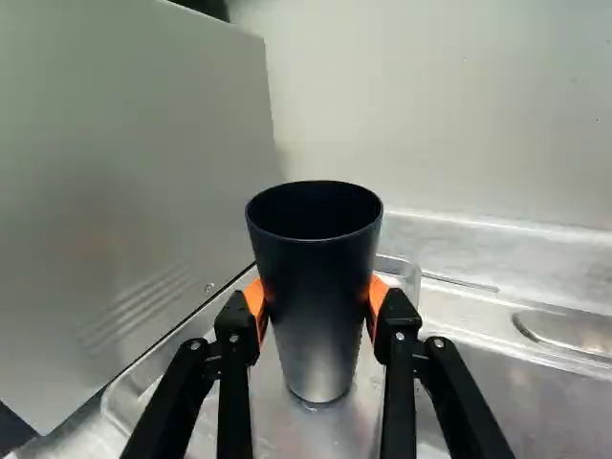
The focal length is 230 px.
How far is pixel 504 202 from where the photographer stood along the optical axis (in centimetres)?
31.8

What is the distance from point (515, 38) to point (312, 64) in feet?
0.831

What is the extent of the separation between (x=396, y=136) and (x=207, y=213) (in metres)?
0.285

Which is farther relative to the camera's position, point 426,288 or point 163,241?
point 426,288

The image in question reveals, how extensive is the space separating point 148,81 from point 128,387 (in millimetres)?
268

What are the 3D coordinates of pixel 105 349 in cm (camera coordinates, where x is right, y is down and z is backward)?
(-17.8, 9.4, -19.1)

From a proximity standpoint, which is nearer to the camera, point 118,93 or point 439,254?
point 118,93

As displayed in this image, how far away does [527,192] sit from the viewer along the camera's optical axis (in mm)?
303

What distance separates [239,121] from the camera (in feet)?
0.917

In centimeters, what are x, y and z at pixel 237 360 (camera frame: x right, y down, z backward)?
(-3.8, 5.9, -11.2)

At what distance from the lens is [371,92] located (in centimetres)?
32.8

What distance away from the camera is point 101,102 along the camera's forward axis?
16.0 cm

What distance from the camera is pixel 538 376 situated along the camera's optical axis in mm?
230

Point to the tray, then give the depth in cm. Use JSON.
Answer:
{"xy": [276, 421], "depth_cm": 19.3}

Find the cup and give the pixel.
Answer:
[319, 331]

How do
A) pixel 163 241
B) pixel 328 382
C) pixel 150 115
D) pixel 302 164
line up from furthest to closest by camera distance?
pixel 302 164
pixel 163 241
pixel 150 115
pixel 328 382

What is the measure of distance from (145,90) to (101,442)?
292 mm

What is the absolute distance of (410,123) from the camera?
0.325 metres

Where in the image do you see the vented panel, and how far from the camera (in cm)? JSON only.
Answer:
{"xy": [125, 219], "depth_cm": 18.9}

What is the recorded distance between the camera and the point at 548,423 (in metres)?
0.195
